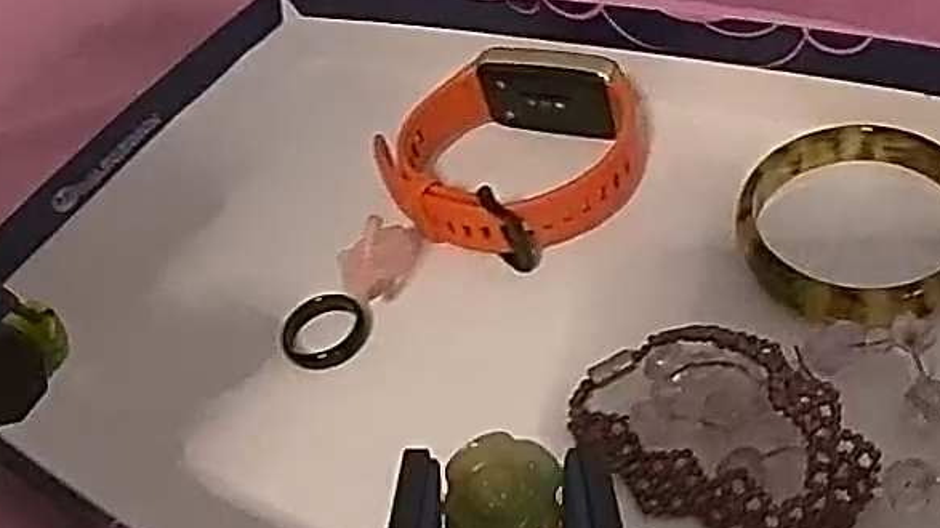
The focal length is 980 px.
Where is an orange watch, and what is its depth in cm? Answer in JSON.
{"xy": [519, 87], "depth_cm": 27.3}
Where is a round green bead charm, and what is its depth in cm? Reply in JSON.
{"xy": [502, 484], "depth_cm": 12.1}
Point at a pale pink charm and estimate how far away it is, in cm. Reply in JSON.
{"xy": [386, 252], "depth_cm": 25.0}
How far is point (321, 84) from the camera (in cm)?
32.3
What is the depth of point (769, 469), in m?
0.176
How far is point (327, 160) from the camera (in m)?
0.294
